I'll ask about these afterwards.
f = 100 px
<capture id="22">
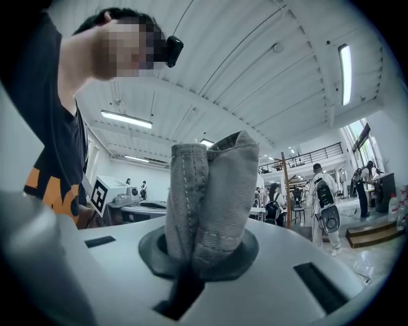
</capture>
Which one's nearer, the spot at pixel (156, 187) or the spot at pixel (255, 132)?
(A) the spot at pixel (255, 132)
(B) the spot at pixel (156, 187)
A
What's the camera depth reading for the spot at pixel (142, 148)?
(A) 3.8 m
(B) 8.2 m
A
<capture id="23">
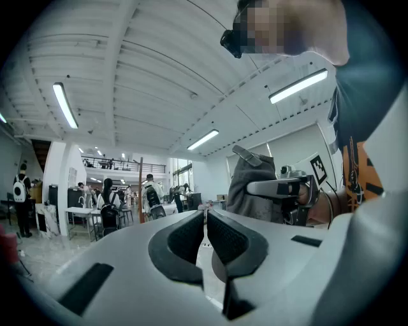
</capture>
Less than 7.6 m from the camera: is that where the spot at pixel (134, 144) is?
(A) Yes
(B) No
A
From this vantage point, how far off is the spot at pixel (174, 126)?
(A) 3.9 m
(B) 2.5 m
B
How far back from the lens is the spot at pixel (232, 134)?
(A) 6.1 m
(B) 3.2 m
B
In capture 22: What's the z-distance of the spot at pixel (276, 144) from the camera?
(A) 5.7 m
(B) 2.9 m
B
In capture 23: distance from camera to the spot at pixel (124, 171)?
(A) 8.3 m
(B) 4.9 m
B
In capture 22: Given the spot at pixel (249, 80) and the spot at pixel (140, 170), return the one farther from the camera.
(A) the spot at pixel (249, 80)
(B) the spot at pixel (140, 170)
B
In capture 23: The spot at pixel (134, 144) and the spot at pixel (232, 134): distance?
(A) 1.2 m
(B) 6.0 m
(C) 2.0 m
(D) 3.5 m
D
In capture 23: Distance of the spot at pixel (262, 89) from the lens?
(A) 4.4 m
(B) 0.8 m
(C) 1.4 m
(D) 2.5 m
C
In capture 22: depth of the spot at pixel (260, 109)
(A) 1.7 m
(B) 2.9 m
A
